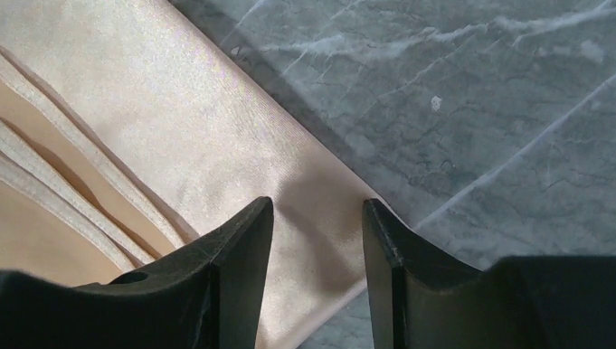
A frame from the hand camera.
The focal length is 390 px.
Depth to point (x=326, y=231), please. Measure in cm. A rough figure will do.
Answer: Around 16 cm
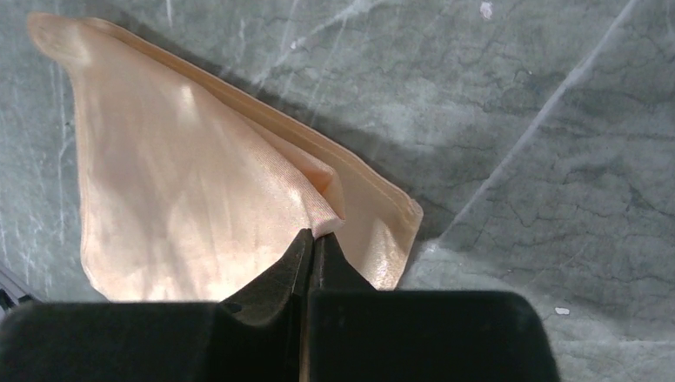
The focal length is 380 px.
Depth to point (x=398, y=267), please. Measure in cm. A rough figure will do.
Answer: Around 16 cm
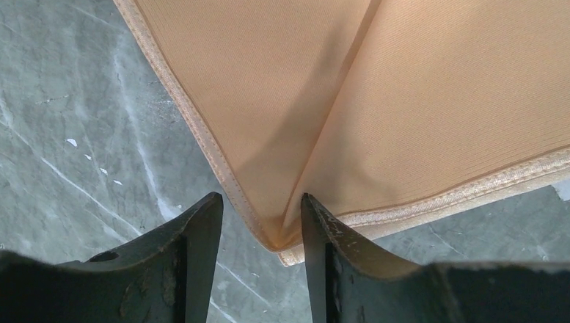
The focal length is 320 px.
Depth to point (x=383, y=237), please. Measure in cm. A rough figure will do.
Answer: Around 16 cm
